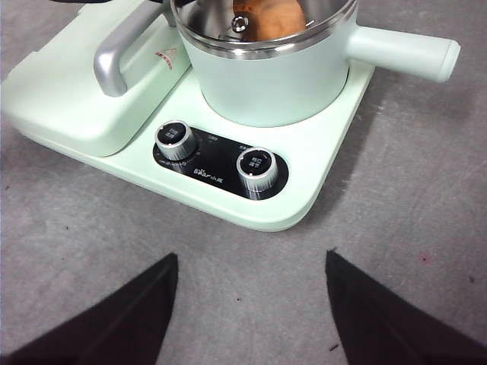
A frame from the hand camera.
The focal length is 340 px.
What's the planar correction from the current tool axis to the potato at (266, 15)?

right by 1.4cm; up by 9.7cm

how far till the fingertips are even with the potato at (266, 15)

21.0cm

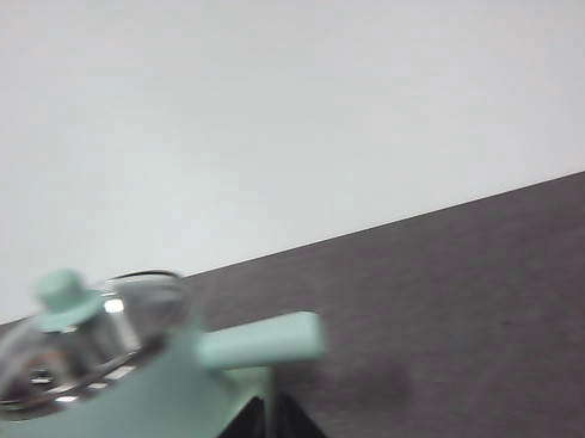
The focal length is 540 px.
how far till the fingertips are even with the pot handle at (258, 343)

20.4cm

